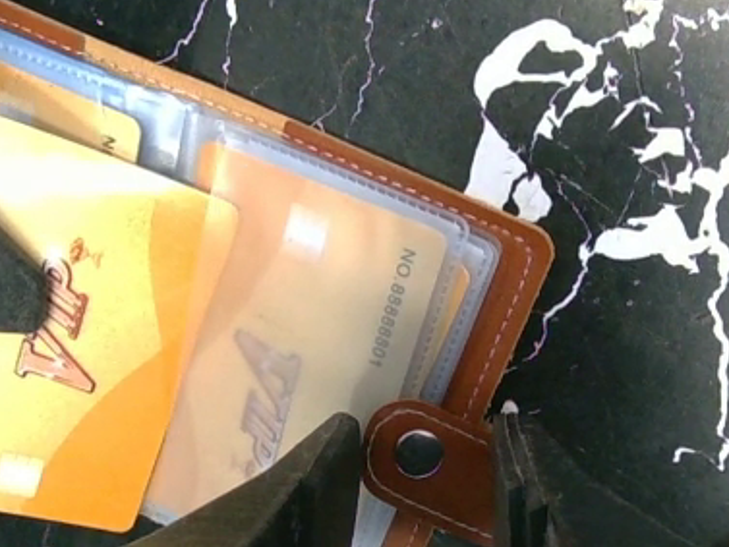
The image puts the yellow-orange credit card at x=39, y=354 at a depth of 6 inches.
The pockets at x=310, y=316 are at a depth of 6 inches.
As for the surface at x=542, y=269 and the surface at x=55, y=346, the farther away is the surface at x=55, y=346.
